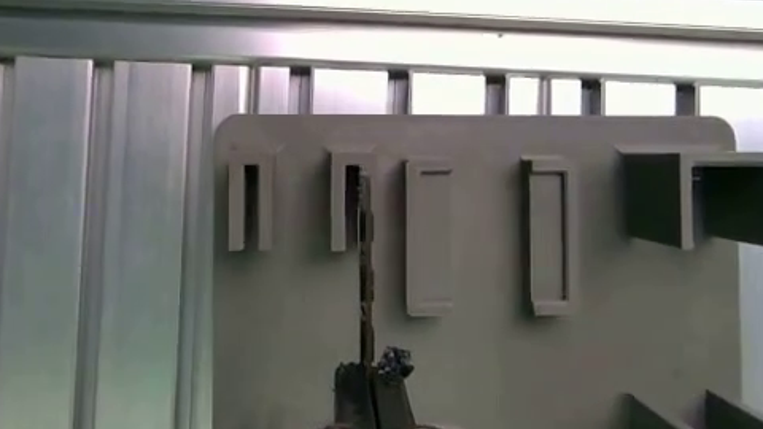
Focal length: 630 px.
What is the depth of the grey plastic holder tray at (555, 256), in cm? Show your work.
Real span ≈ 20.6 cm
Edge pixels: (215, 301), (738, 306)
Apparent span = √((738 - 215)² + (306 - 301)²) = 523 px
Distance from the camera = focal length · real span / apparent span = 630 · 20.6 / 523 = 24.8 cm
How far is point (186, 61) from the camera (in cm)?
25.2
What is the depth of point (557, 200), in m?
0.237
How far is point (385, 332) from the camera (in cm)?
24.2
